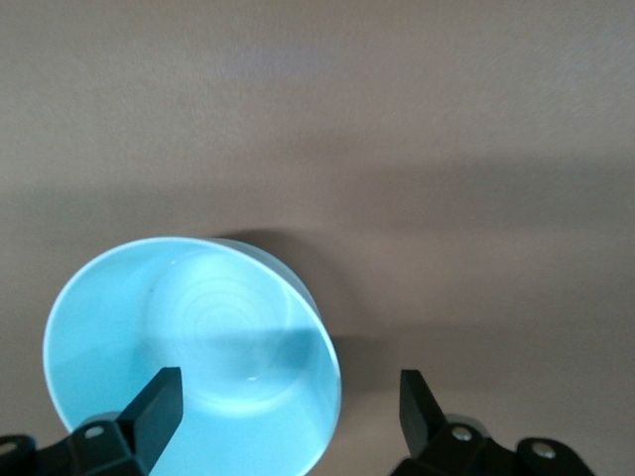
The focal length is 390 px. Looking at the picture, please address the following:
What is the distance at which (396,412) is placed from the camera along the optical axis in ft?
0.627

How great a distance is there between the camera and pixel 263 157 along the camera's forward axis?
167mm

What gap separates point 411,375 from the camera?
0.459ft

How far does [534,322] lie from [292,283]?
0.113 meters

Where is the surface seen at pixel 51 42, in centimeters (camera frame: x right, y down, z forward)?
(-11.5, -8.5, 16.3)

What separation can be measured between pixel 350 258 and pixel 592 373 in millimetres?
126

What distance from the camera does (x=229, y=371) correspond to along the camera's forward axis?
0.191 meters

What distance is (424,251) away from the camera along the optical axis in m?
0.172

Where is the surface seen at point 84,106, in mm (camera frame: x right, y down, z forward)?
(-104, -59, 168)

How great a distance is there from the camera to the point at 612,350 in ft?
0.572

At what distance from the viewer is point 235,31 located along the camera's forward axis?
156 mm

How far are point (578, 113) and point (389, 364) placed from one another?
0.136 m

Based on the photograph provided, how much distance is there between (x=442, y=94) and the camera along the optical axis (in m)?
0.156

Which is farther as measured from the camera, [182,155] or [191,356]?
[191,356]

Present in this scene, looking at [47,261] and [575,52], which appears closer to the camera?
[575,52]

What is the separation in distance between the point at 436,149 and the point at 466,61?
36mm

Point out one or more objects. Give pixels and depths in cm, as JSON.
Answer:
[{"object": "bowl", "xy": [193, 342], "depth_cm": 18.9}]

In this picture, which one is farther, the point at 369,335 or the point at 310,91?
the point at 369,335
